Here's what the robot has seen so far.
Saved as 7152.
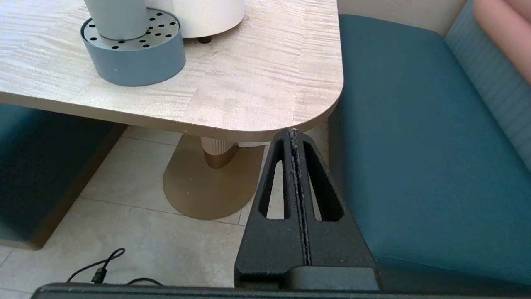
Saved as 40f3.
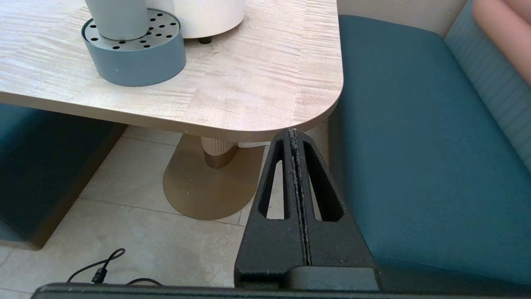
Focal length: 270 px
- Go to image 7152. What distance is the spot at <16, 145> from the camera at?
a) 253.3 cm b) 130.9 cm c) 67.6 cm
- c
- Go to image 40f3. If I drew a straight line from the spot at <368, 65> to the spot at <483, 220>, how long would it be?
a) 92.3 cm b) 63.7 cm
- b
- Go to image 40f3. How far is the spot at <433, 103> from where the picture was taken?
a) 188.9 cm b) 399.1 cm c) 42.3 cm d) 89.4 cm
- d
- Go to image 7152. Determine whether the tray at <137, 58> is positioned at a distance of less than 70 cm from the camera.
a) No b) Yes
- b
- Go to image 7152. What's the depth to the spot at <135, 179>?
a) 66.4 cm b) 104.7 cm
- b
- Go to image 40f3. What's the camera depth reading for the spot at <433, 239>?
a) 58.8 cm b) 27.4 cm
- a
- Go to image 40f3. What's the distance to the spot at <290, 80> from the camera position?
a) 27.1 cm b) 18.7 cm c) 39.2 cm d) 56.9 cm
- c
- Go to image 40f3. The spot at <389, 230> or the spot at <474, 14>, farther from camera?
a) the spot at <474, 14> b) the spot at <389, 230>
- a
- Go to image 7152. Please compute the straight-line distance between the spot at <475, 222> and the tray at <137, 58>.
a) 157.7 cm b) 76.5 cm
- b
